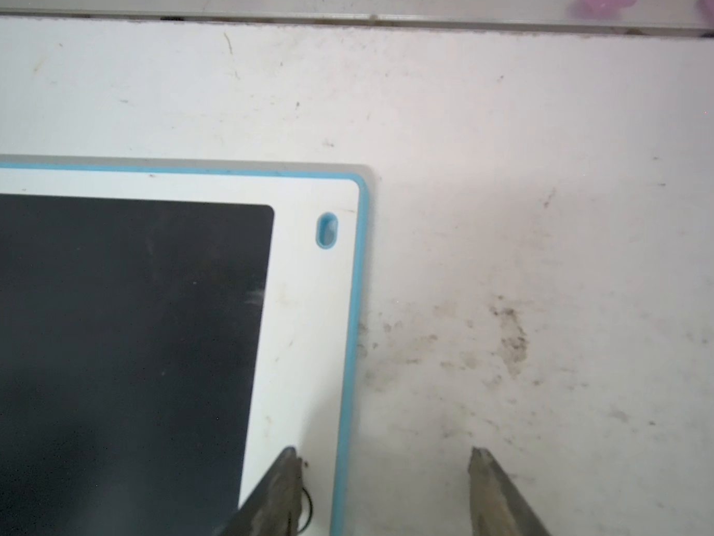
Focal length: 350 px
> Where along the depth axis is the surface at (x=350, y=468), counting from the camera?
About 9.4 centimetres.
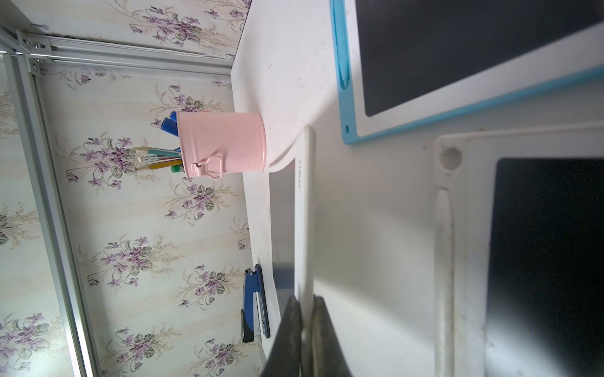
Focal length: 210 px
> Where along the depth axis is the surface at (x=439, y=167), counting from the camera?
About 9.1 centimetres.
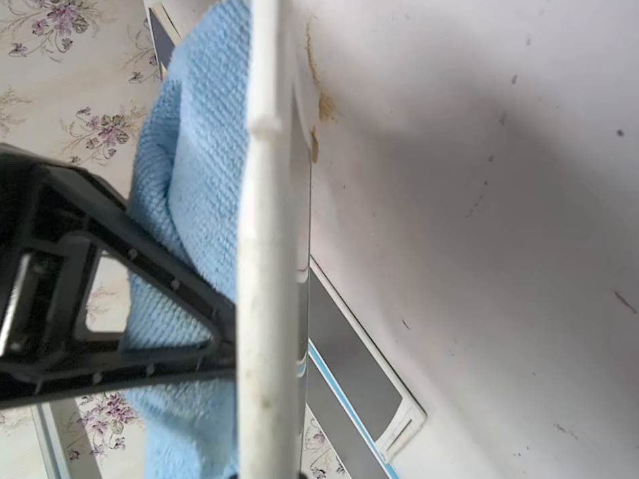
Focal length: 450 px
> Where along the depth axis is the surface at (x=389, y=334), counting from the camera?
About 36.0 centimetres.
